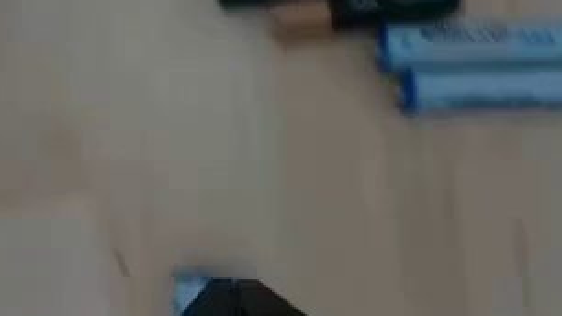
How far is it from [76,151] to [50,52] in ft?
0.09

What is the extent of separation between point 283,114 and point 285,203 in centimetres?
2.2

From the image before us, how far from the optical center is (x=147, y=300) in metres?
0.15

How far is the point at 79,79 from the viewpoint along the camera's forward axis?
152 mm

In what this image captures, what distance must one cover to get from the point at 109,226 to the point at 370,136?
0.07m

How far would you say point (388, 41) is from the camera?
146 millimetres

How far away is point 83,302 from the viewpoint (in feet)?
0.51

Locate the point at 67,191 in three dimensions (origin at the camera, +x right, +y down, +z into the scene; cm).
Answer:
(-5.7, 0.9, 15.3)

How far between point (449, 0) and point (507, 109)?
0.03 metres

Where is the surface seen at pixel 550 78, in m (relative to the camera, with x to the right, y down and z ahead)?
(0.058, -0.017, 0.147)

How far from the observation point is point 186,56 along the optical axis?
0.15 m

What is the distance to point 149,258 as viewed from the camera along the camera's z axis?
155 millimetres

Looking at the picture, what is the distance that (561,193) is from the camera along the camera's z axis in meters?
0.16

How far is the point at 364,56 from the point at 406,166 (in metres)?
0.03

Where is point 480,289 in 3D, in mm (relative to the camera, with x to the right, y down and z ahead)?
(48, 33, 158)

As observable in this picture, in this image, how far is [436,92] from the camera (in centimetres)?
14.6

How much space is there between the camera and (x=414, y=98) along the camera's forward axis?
0.15 meters

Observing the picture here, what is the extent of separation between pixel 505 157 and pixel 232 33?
73mm
